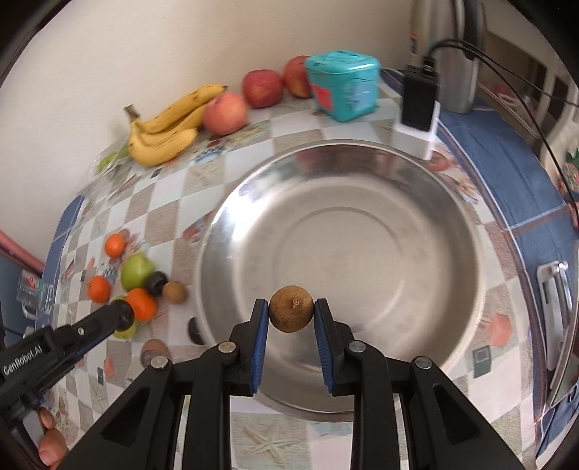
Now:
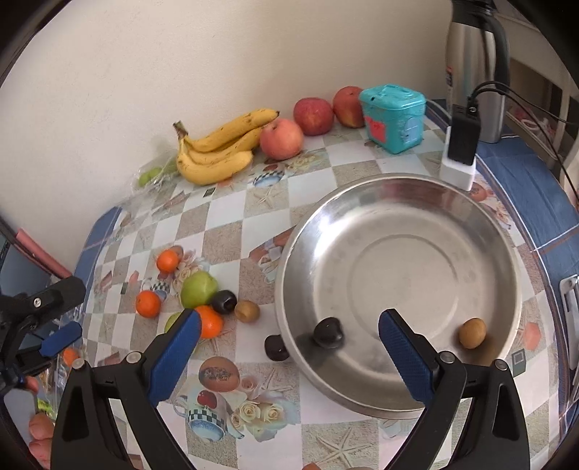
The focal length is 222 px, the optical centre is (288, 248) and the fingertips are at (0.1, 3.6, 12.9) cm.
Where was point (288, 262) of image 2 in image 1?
[208, 241]
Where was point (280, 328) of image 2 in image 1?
[197, 311]
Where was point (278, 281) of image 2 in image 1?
[195, 261]
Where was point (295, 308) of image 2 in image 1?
[212, 290]
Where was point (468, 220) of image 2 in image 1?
[418, 189]
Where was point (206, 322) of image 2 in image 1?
[138, 305]
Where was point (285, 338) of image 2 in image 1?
[200, 322]
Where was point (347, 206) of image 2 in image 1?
[277, 178]
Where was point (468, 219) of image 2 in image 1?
[418, 189]
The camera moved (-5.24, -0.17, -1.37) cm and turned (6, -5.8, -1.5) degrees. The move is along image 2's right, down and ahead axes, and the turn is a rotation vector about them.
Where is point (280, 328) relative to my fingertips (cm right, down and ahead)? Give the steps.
In image 1: (197, 311)
Lens distortion: too large to triangulate
Estimated depth ≈ 17.5 cm
Right of the camera ≈ -0.6 cm
Down from the camera ≈ 6.6 cm
From the fingertips = (right, down, depth) − fingertips = (-0.6, 6.6, 17.5) − (0.1, 3.6, 12.9) = (-0.7, 3.0, 4.6) cm
Between the fingers? no
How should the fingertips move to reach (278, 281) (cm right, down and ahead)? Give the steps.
In image 1: (195, 261)
Lens distortion: too large to triangulate
Estimated depth ≈ 19.9 cm
Right of the camera = (x − centre x) × depth / focal length = (278 − 288) × 19.9 / 222 = -0.9 cm
Down from the camera = (y − centre y) × depth / focal length = (281 − 248) × 19.9 / 222 = 3.0 cm
From the fingertips = (right, down, depth) − fingertips = (-0.9, 3.0, 19.9) − (0.1, 3.6, 12.9) = (-1.0, -0.6, 7.0) cm
Between the fingers? no
